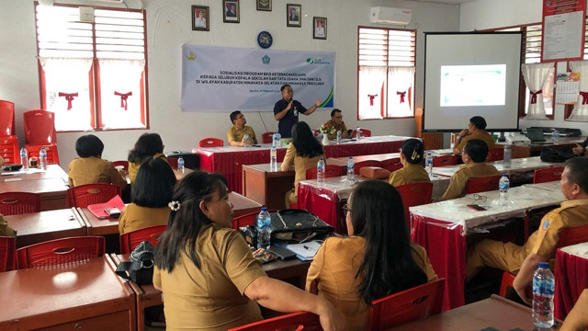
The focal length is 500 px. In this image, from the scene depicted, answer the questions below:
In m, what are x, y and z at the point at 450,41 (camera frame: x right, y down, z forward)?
(2.57, -2.03, 8.20)

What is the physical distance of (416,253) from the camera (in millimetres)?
1993

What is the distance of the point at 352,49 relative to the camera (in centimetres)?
980

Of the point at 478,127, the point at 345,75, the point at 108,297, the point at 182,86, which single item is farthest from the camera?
the point at 345,75

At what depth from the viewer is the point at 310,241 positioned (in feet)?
9.15

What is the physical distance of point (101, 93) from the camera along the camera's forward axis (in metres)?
7.75

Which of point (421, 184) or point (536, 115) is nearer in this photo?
point (421, 184)

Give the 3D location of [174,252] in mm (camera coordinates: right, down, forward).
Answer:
(-450, 326, 1877)

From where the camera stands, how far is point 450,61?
8242 millimetres

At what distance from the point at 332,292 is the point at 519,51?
7.53 meters

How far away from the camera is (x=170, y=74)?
8117 mm

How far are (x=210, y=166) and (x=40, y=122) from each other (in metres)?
2.61

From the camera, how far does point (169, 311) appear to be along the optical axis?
1904mm

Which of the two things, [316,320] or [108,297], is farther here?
[108,297]

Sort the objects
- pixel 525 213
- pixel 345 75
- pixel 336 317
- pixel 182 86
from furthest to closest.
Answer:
pixel 345 75 > pixel 182 86 > pixel 525 213 > pixel 336 317

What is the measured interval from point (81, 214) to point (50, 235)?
468 millimetres

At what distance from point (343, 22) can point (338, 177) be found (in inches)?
217

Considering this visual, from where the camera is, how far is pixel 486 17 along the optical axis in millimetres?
10305

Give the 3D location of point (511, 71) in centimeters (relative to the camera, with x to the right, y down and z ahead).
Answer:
(358, -155, 824)

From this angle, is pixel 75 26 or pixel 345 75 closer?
pixel 75 26

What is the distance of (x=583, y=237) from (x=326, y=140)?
16.0ft

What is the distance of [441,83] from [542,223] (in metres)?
5.99

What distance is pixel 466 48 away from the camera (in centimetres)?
818
